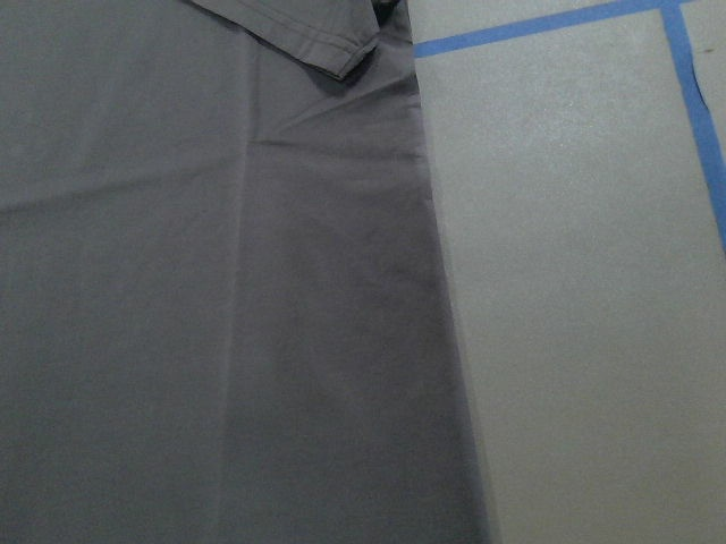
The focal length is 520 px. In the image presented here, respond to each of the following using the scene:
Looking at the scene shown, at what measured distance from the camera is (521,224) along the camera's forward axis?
265 mm

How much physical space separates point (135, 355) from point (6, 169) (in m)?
0.185

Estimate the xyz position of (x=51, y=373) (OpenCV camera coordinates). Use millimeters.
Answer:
(-183, 60, 306)

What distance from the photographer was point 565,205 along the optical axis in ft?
0.859

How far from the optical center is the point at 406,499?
0.237m

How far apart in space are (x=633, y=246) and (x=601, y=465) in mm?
101

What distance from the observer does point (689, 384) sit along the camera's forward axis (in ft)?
0.736

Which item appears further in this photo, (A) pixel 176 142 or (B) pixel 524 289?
(A) pixel 176 142

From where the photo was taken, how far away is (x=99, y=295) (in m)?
0.314

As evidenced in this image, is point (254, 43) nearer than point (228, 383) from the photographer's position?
No

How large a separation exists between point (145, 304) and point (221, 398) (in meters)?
0.077

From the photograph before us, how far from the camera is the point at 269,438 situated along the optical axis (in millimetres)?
261

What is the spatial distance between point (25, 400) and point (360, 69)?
277mm

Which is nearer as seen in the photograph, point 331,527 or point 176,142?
point 331,527

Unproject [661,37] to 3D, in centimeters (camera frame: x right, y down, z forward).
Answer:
(15.7, -12.3, 27.6)

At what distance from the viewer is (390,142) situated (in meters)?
0.296

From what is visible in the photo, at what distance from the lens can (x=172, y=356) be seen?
28.9 cm

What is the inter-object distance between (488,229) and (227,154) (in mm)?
165

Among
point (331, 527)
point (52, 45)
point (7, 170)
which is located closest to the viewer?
point (331, 527)

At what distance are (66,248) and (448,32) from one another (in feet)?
0.890

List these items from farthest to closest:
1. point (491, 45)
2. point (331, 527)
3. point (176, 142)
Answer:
1. point (176, 142)
2. point (491, 45)
3. point (331, 527)

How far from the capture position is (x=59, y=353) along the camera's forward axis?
12.16 inches

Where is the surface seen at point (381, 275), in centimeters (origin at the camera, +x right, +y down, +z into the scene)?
(0.9, 0.3, 27.2)
